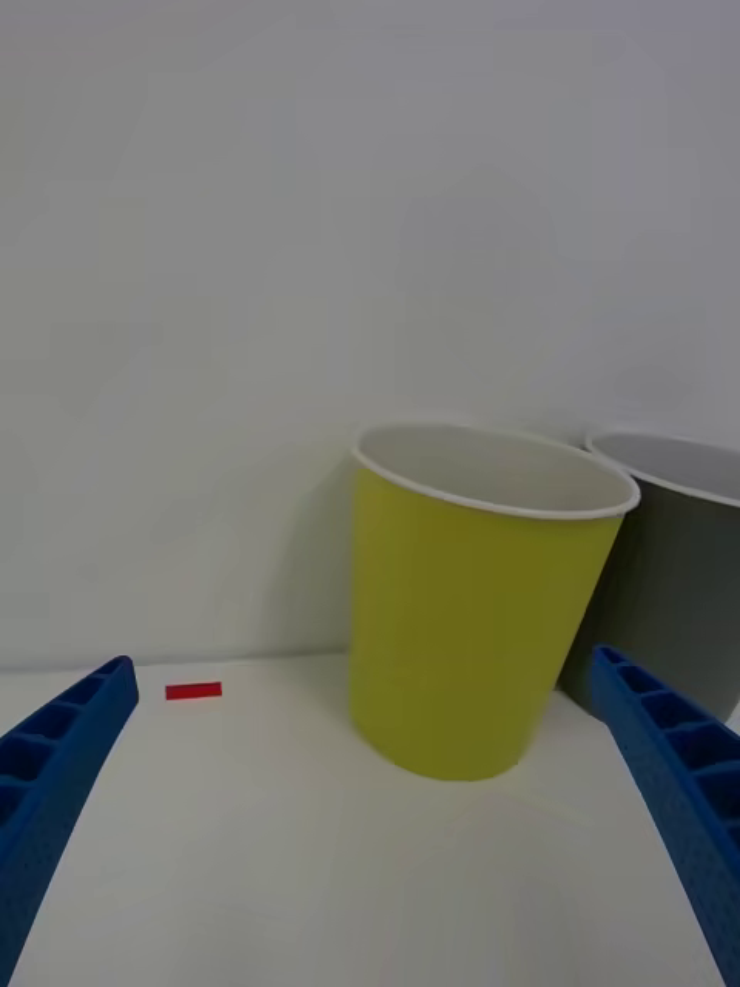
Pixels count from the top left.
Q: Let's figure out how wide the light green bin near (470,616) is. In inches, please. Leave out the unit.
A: 6.6
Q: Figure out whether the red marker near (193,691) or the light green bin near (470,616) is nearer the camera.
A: light green bin
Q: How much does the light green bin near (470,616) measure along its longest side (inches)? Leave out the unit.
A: 10.9
